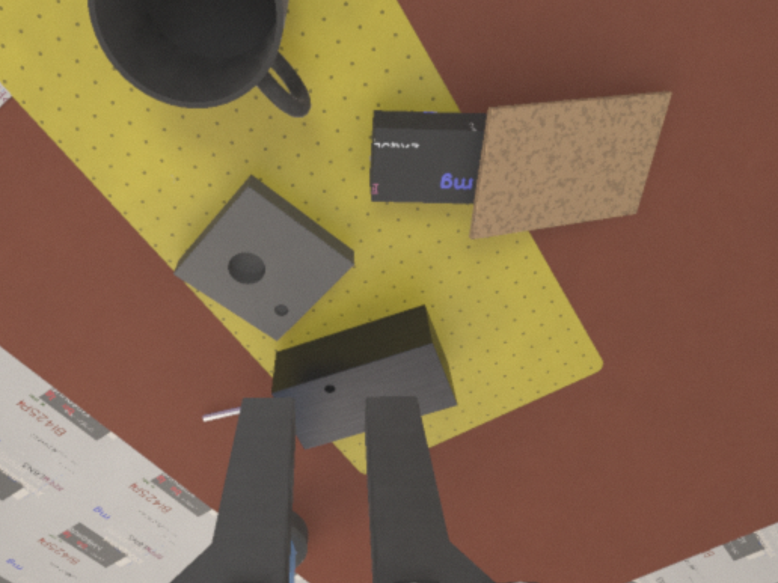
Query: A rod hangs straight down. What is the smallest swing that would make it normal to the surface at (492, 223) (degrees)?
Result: 19°.
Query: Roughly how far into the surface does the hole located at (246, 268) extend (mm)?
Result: 14 millimetres.
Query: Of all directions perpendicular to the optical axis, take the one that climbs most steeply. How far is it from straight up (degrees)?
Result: 56°.
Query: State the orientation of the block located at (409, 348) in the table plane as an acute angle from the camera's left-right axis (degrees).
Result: 19°.
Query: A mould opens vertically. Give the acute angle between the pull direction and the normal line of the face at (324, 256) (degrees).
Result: 1°.
